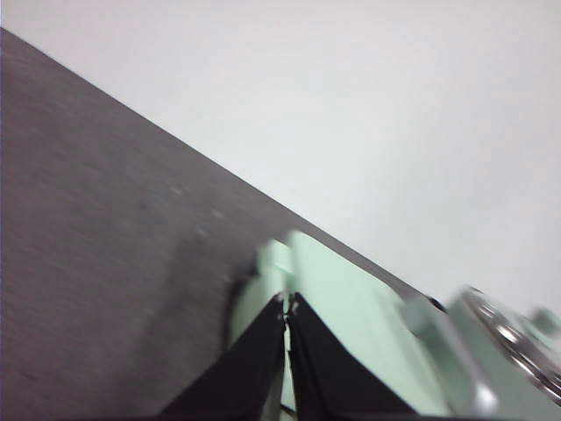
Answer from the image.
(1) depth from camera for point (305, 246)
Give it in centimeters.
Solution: 41.1 centimeters
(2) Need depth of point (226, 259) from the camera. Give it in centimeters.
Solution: 47.1 centimeters
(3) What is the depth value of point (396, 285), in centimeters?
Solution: 81.7 centimeters
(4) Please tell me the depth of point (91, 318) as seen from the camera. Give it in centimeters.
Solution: 28.6 centimeters
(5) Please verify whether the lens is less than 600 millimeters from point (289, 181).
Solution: no
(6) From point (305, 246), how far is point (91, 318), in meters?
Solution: 0.206 meters
